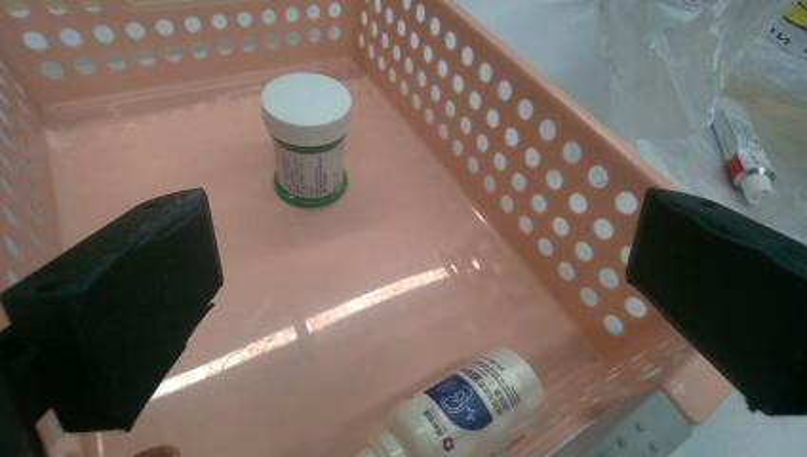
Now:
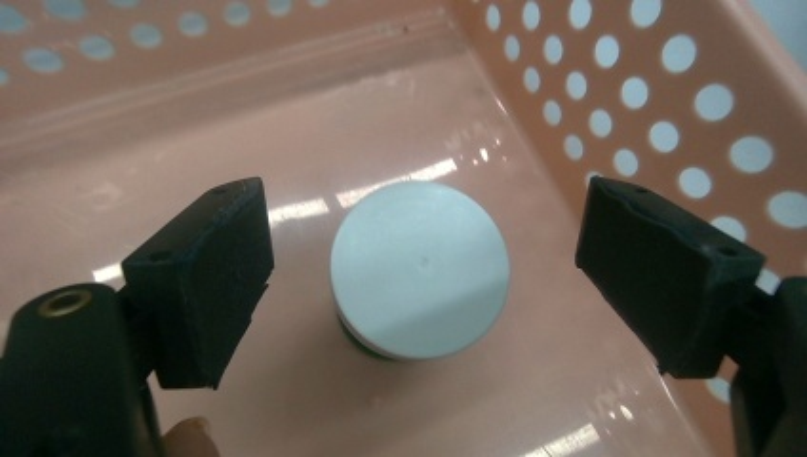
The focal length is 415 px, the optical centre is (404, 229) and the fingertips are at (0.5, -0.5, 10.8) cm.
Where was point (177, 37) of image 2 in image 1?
[165, 61]
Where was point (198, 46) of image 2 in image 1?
[177, 69]
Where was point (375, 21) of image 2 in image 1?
[305, 62]
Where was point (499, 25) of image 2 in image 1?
[374, 54]
